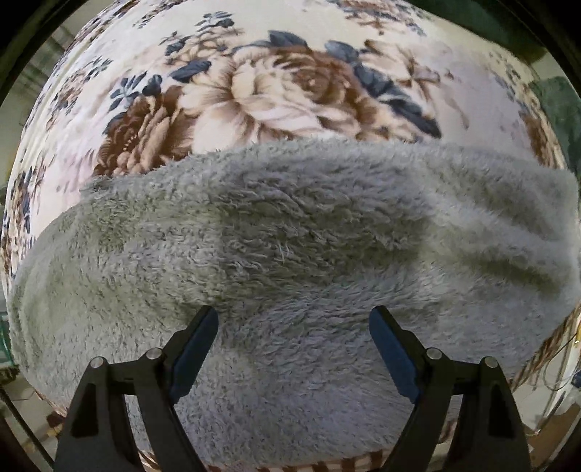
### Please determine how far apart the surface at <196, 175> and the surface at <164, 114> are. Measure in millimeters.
Around 116 millimetres.

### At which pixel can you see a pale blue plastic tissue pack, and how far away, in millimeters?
There isn't a pale blue plastic tissue pack in this view.

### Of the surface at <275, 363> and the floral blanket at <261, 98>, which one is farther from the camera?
The floral blanket at <261, 98> is the farther one.

